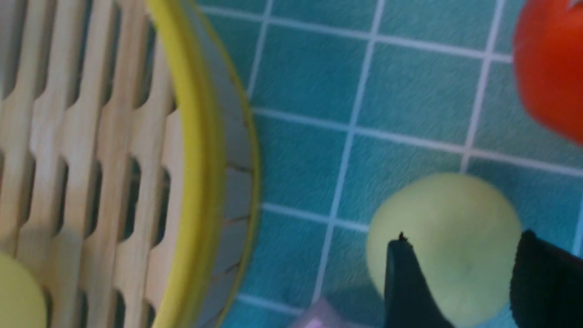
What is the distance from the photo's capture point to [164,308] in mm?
120

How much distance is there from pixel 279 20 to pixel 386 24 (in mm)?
49

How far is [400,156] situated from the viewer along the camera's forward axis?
0.595ft

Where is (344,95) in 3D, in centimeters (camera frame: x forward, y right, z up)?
(18.6, 2.0, 3.4)

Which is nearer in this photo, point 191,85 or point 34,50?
point 191,85

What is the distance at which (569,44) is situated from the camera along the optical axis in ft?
0.38

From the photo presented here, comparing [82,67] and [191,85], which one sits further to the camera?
[82,67]

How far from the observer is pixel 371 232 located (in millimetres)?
155

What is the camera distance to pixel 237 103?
17.4cm

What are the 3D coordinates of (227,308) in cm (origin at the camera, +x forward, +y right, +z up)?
(18.1, -3.1, -6.0)

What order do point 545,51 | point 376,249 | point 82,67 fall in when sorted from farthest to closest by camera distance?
1. point 82,67
2. point 376,249
3. point 545,51

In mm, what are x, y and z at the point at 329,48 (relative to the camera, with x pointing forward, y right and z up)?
(188, 13, 56)

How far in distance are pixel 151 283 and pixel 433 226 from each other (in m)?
0.10

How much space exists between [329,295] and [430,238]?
2.35 inches

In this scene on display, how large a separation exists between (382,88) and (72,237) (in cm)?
14.3

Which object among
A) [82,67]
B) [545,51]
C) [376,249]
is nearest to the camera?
[545,51]

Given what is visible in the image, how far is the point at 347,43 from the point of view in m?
0.19

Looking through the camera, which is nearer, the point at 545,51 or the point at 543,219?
the point at 545,51

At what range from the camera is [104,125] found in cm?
16.5

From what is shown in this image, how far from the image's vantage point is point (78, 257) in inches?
6.41

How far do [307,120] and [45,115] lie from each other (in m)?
0.11

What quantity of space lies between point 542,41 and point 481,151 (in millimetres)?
63

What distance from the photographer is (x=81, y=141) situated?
0.17 meters
